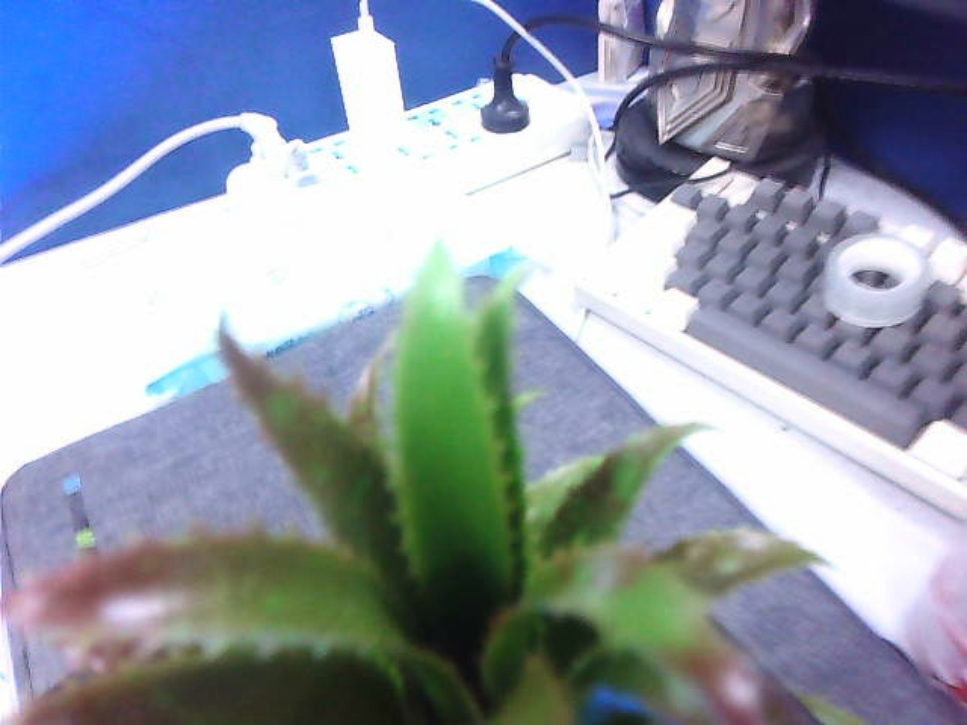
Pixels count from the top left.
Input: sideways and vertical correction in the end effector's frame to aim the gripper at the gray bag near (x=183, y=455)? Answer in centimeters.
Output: 13.7cm left / 12.2cm down
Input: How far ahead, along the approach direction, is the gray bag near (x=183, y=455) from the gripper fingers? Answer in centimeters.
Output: 18.4cm
